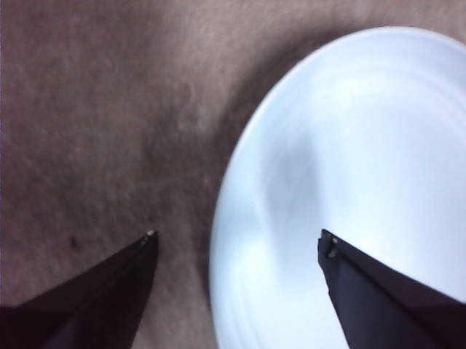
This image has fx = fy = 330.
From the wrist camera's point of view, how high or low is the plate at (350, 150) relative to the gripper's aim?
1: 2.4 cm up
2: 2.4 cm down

1

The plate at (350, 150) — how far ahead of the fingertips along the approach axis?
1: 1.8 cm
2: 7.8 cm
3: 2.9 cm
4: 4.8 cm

4

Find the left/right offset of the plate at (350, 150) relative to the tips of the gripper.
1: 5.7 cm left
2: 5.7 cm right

2

